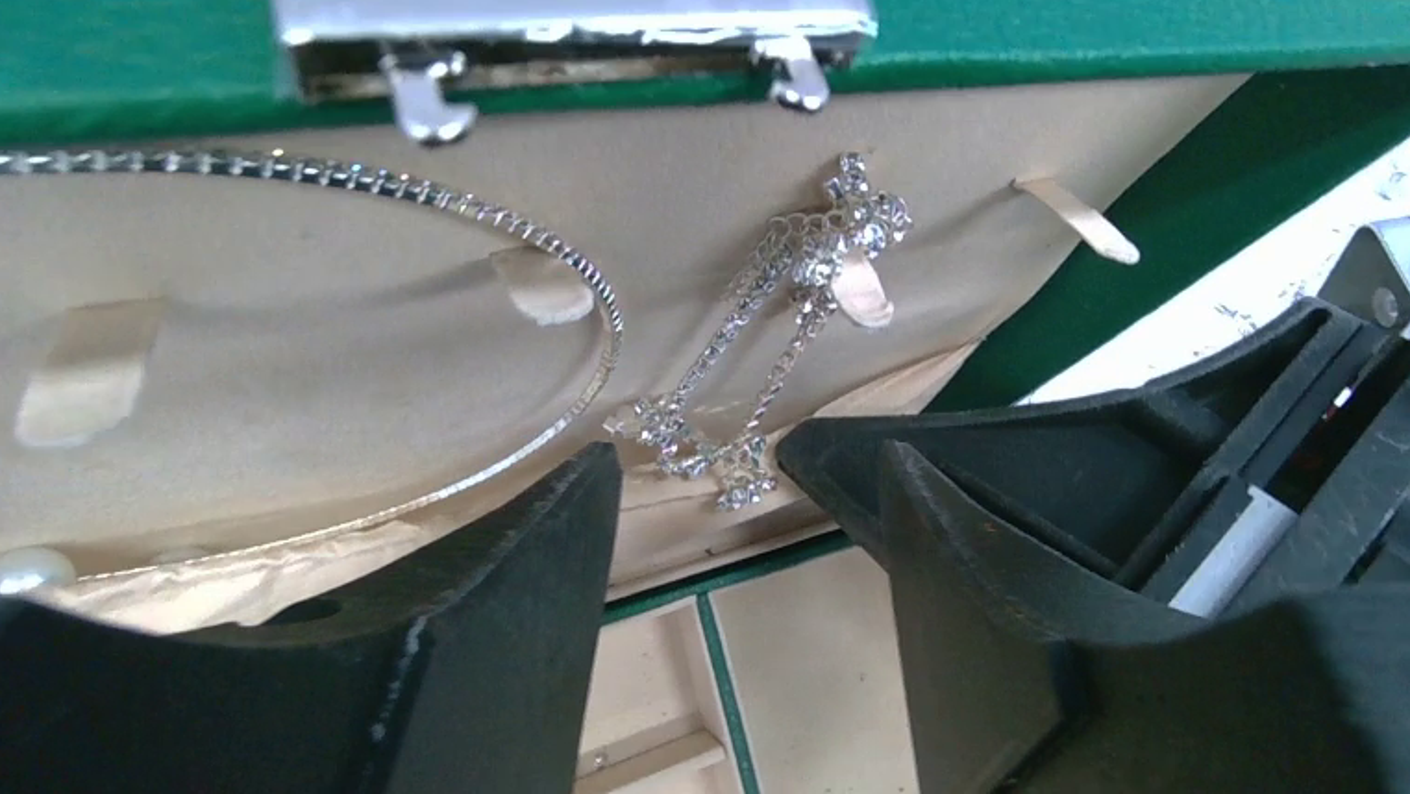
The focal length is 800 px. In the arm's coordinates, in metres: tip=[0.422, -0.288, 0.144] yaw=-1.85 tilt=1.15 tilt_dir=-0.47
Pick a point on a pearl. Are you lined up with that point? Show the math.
Pearl: pixel (30, 567)
Spot straight below the gripper: (690, 478)
Gap right in the image ~ -0.107 m
Gap up in the image ~ -0.018 m
Image right, in the arm's axes = (cos(yaw), sin(yaw)) = (cos(-1.85), sin(-1.85)) = (-0.276, -0.961)
Image up, in the arm's axes = (-sin(yaw), cos(yaw)) = (0.961, -0.276)
Move = gap right * image right + gap up * image up = -0.107 * (-0.276, -0.961) + (-0.018) * (0.961, -0.276) = (0.012, 0.108) m
Goal = tip + move = (0.422, -0.288) + (0.012, 0.108) = (0.434, -0.180) m
Length of the move = sqrt(0.012**2 + 0.108**2) = 0.109 m
Lined up (within 0.02 m)? 0.109 >= 0.02, so no
